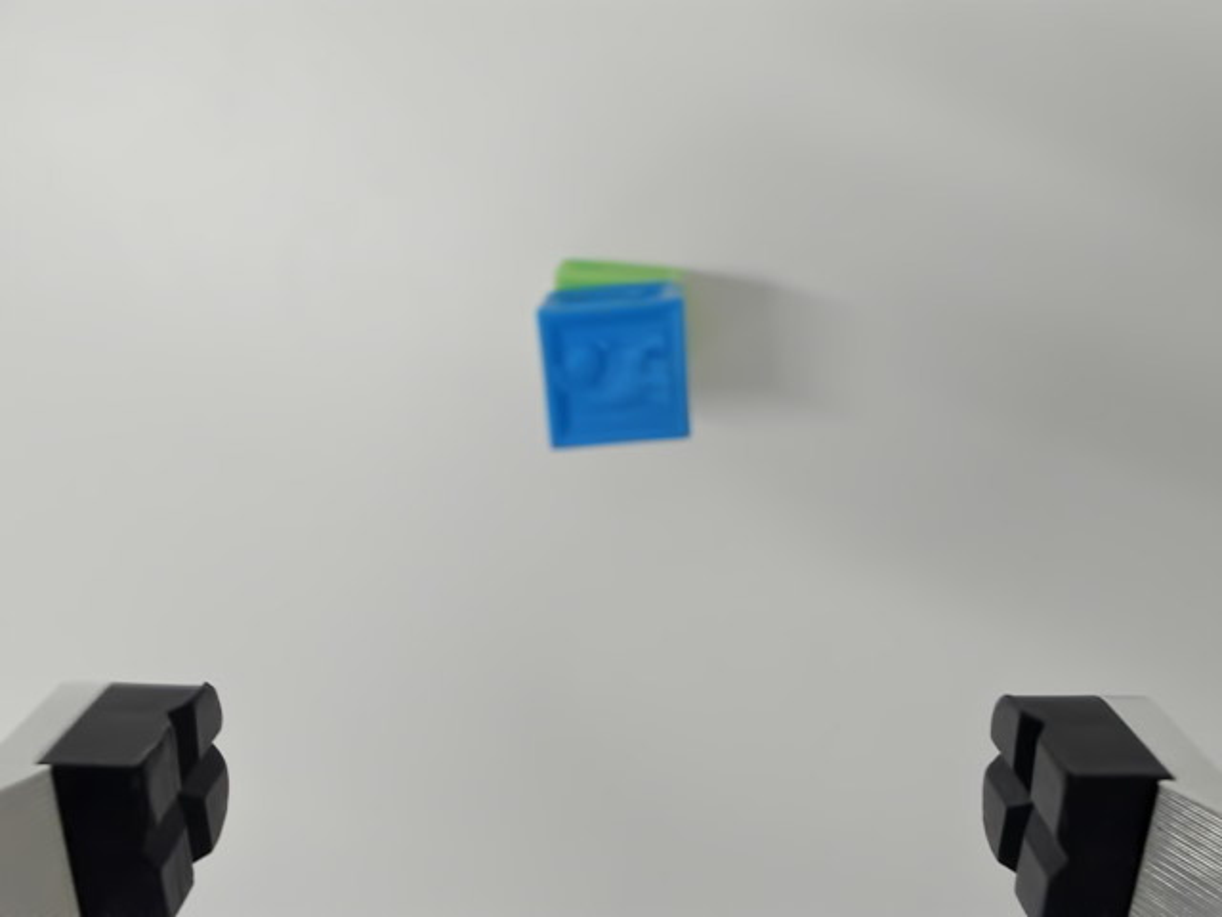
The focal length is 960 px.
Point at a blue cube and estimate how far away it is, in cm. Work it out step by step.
Location: (613, 339)
Edge pixels: (544, 370), (683, 358)
Apparent size = sqrt((683 - 544)**2 + (370 - 358)**2) = 140 px
True size ~ 5.2 cm
Distance = focal length * true size / apparent size = 960 * 5.2 / 140 = 35.7 cm
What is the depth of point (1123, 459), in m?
0.468
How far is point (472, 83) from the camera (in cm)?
42.3
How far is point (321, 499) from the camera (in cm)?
48.0
